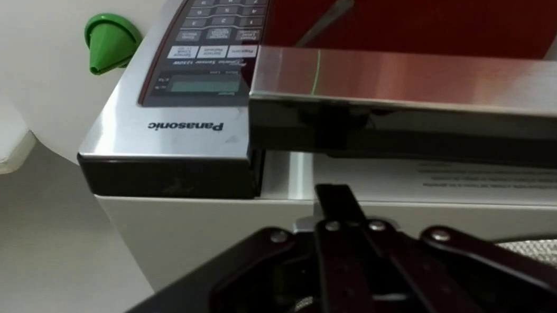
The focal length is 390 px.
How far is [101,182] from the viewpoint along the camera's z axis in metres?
0.198

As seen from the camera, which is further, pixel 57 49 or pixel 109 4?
pixel 57 49

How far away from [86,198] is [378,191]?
0.718 meters

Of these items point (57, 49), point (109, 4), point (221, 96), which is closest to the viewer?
point (221, 96)

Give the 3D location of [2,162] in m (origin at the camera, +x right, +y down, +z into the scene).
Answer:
(-0.410, 0.009, 0.562)

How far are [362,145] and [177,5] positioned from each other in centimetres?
20.6

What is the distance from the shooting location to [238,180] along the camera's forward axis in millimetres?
192

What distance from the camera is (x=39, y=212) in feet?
2.434

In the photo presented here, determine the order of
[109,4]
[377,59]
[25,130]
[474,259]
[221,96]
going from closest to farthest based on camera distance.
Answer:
[474,259] → [377,59] → [221,96] → [109,4] → [25,130]

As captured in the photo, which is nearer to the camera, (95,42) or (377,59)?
(377,59)

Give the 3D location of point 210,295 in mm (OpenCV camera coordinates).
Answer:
(-17, 34, 93)

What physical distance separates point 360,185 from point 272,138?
0.193 feet

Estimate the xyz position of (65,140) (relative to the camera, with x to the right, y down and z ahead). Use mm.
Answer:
(-341, -26, 611)

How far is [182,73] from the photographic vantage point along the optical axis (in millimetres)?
236

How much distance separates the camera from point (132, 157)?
0.187 m

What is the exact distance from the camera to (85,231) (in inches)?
28.38

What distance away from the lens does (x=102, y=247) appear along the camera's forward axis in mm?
703

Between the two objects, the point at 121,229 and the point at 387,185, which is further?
the point at 121,229

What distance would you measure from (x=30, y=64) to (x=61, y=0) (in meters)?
0.118

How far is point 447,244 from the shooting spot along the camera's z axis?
0.383 feet

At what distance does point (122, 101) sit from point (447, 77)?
0.169 m

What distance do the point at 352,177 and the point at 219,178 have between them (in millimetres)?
71

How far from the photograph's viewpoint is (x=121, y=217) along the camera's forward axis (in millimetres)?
218
